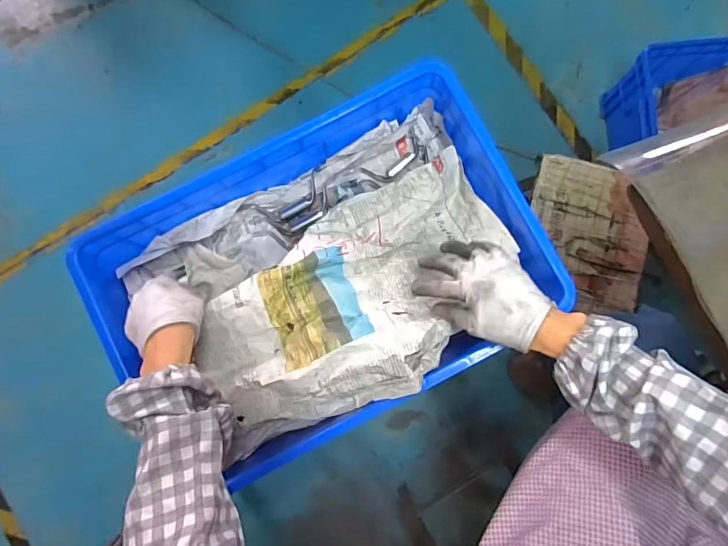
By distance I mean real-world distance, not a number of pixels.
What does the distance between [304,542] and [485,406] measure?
1.965 feet

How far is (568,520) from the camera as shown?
1.547 ft

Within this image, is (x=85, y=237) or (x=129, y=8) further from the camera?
(x=129, y=8)

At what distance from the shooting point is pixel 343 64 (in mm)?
1285

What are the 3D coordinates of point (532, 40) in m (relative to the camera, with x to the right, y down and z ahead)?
(0.494, -0.686, 1.314)

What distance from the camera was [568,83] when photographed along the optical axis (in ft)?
4.183

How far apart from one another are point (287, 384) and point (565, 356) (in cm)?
28.7

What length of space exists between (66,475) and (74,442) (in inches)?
3.40

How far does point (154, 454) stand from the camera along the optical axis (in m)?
0.380

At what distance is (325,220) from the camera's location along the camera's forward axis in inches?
24.15

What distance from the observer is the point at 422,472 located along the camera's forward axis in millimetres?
1185

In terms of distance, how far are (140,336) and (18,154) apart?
3.862 ft

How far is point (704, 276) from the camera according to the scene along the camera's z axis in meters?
0.408

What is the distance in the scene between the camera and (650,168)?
42.5 cm

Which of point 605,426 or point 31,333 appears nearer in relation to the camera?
point 605,426

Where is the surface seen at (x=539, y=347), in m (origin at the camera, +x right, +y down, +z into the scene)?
(0.171, 0.072, 0.436)

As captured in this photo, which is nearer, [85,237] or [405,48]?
[85,237]

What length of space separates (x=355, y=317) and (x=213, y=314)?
0.546 feet

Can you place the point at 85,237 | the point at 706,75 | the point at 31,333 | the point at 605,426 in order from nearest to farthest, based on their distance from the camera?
the point at 605,426 → the point at 85,237 → the point at 706,75 → the point at 31,333

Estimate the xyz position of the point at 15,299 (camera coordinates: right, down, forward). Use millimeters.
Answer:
(-984, 74, 1261)

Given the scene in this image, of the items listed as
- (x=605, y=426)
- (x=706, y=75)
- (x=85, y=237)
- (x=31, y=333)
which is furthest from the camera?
(x=31, y=333)

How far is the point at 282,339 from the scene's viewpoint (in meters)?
0.528

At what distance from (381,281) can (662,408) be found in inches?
12.60
